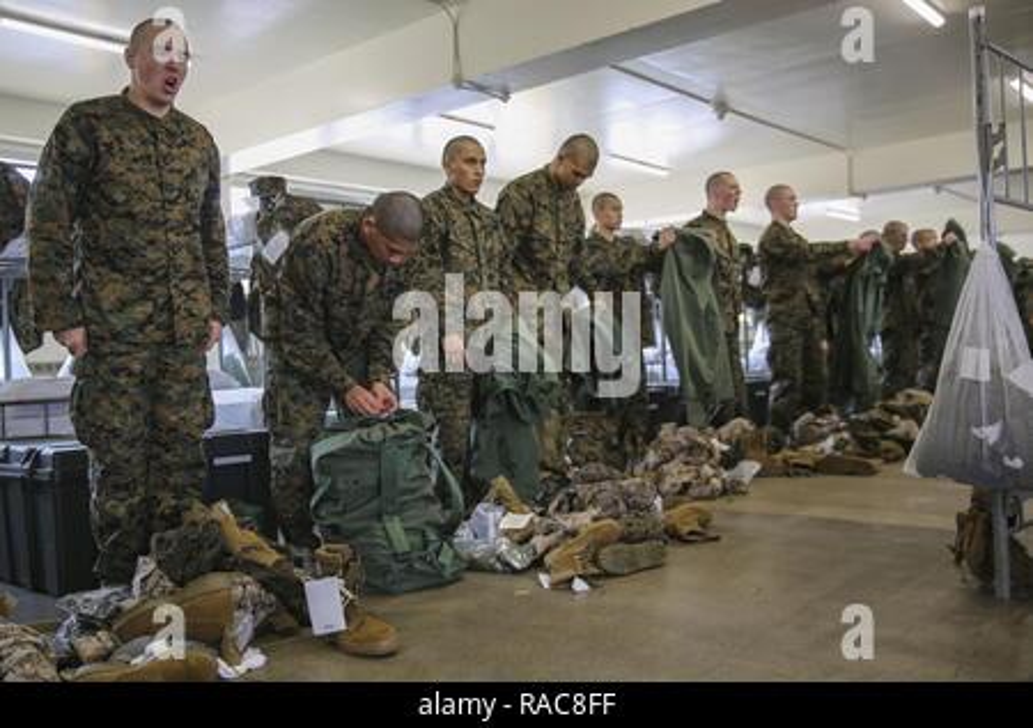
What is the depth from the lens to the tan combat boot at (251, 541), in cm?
267.0
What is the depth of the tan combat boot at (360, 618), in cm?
243.4
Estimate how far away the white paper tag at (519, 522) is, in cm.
342.0
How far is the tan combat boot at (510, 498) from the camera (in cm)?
365.4
